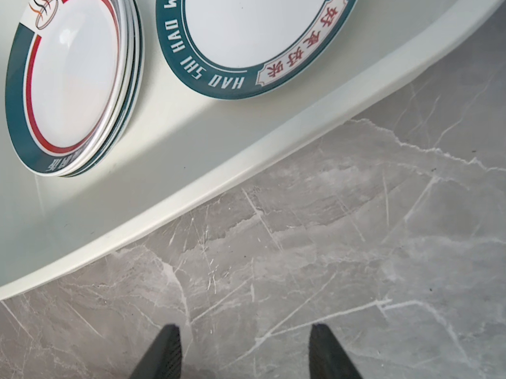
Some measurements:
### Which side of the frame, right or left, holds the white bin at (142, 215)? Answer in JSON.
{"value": "left"}

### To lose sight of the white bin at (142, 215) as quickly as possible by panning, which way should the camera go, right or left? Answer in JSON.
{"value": "right"}

